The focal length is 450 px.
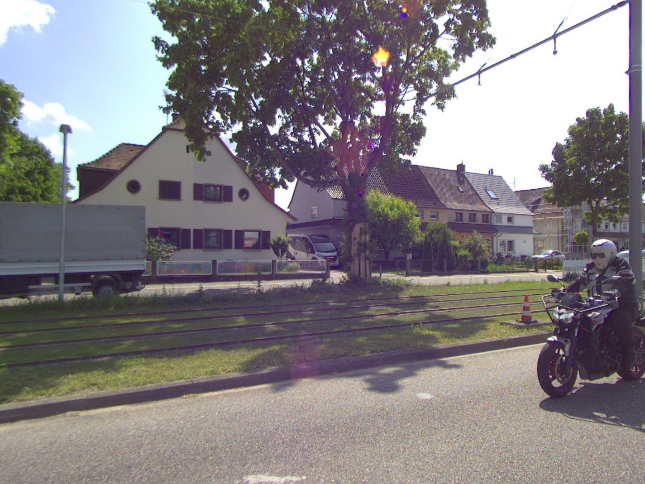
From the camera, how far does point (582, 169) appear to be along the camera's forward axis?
80.7 ft

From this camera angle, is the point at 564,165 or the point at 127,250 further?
the point at 564,165

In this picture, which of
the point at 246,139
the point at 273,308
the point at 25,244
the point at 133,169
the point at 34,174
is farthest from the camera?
the point at 34,174

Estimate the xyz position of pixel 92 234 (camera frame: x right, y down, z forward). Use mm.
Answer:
(-6645, -200, 13301)

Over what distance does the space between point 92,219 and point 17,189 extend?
29.6 meters

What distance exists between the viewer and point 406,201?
118ft

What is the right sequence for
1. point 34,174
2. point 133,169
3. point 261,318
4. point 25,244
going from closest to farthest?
point 261,318
point 25,244
point 133,169
point 34,174

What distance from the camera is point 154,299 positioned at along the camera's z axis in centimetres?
1234

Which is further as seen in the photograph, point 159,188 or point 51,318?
point 159,188

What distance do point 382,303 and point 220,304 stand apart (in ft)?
14.6

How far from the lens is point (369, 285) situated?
16092mm

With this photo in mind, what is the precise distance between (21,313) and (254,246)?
19747 millimetres

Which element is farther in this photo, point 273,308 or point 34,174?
point 34,174

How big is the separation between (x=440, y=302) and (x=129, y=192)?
20.7 m

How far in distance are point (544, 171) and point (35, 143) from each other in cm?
4125

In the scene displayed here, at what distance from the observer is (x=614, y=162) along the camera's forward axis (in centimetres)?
2386

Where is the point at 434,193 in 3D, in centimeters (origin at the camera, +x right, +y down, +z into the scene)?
(1139, -479, 4475)

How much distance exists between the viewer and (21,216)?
41.2 ft

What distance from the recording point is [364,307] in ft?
37.4

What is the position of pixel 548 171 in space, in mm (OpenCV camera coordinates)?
(13747, -4104, 26409)

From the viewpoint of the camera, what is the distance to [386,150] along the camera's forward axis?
69.4ft

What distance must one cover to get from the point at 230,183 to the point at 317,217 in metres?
11.5

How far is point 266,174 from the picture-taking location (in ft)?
74.7
